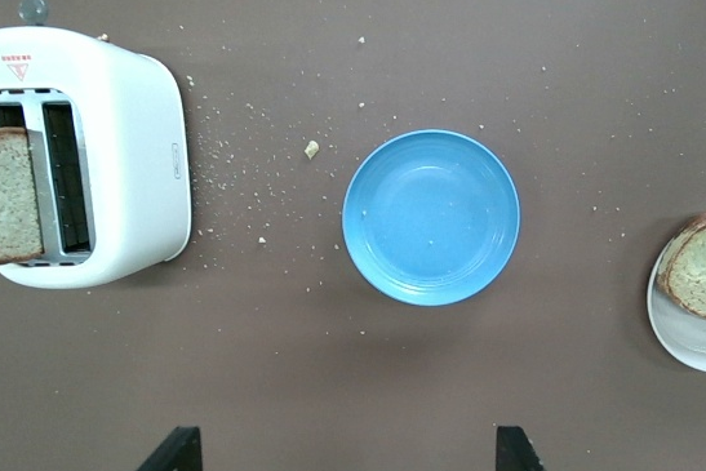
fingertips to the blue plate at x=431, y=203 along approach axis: 418 mm
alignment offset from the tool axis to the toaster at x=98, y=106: left 227 mm and up 158 mm
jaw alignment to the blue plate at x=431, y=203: right 66 mm and up 77 mm
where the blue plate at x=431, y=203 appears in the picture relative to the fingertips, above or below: above
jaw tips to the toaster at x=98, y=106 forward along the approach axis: 264 mm
